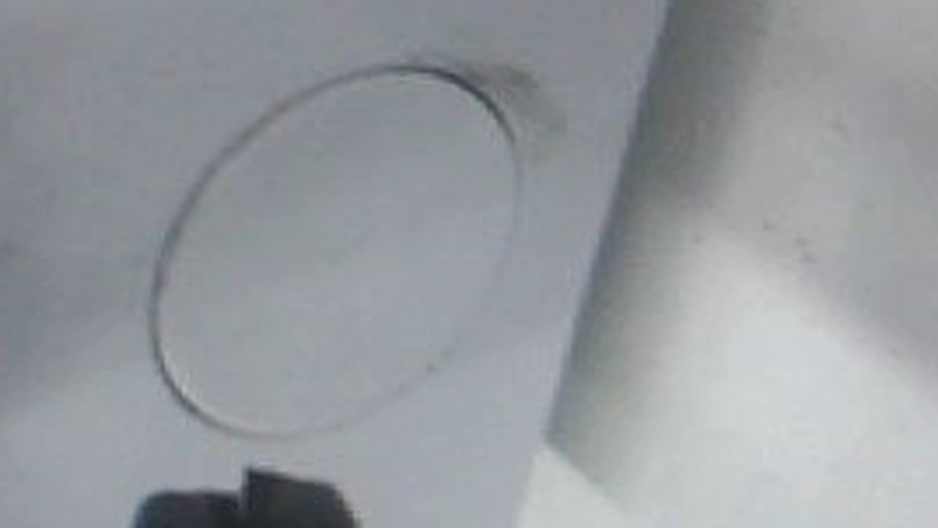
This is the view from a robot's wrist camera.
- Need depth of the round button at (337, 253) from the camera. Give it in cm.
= 14.6
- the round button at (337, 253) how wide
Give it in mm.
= 37
